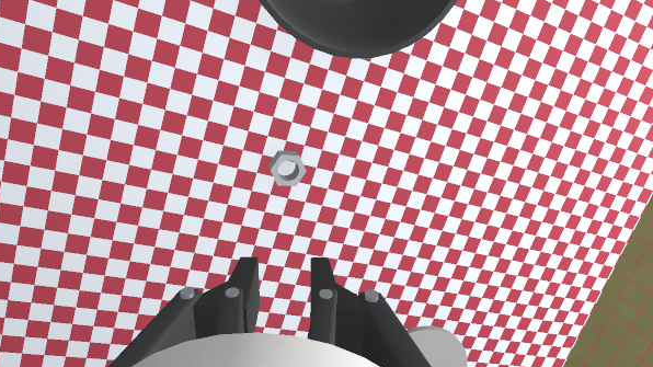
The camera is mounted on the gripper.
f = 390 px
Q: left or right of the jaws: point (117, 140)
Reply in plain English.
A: Left!
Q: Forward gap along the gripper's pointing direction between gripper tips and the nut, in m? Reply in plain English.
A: Looks like 0.090 metres.
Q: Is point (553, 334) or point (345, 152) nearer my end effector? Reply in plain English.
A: Nearer: point (345, 152)
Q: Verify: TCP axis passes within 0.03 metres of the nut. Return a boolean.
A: True
